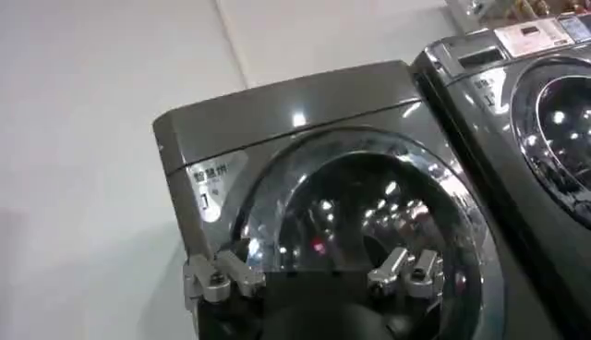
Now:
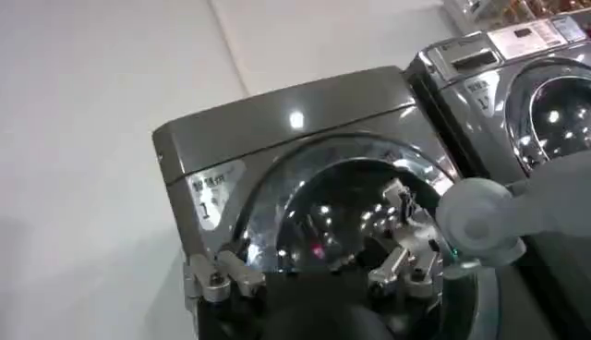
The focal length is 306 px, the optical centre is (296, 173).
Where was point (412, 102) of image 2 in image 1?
[417, 97]
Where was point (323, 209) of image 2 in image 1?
[325, 204]
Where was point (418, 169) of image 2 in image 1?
[424, 165]
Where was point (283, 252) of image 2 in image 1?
[283, 249]
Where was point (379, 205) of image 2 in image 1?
[383, 201]
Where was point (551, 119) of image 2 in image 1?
[557, 119]
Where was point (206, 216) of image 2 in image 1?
[206, 208]
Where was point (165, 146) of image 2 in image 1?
[166, 136]
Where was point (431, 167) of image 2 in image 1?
[436, 164]
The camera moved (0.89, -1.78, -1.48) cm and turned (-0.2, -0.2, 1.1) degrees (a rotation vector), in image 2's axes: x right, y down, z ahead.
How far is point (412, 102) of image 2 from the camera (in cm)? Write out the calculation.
In image 1: (417, 97)
Lens distortion: small
Without the rotation = (417, 97) rotated by (0.2, 0.2, -1.1) degrees = (417, 93)
Disparity in y = 93 - 102 = -9 px, too small to triangulate
Depth ≈ 79.5 cm
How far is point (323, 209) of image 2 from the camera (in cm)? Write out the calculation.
In image 1: (325, 204)
Lens distortion: small
Without the rotation = (325, 204) rotated by (0.2, 0.2, -1.1) degrees = (327, 202)
Disparity in y = 202 - 209 = -7 px, too small to triangulate
Depth ≈ 67.3 cm
